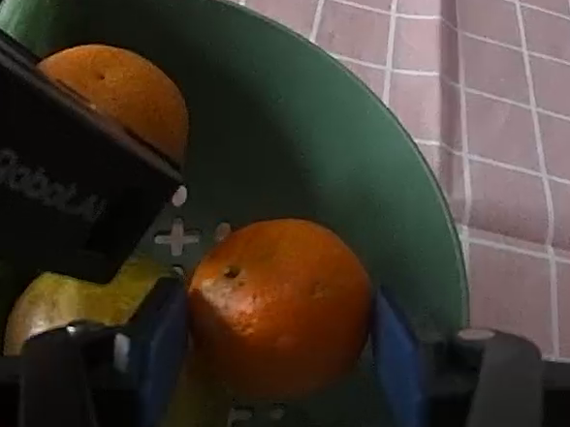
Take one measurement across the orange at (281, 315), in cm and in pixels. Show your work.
True size ≈ 3.5 cm
Endpoints: (271, 221), (291, 398)
Size in the image = √((291 - 271)² + (398 - 221)²) = 178 px
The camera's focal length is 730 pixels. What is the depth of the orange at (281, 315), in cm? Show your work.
Distance = focal length · true size / size in the image = 730 · 3.5 / 178 = 14.4 cm
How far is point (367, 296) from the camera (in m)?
0.140
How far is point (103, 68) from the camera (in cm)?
16.9
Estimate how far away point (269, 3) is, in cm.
36.2
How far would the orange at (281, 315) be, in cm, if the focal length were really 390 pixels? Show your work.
Distance = focal length · true size / size in the image = 390 · 3.5 / 178 = 7.7 cm
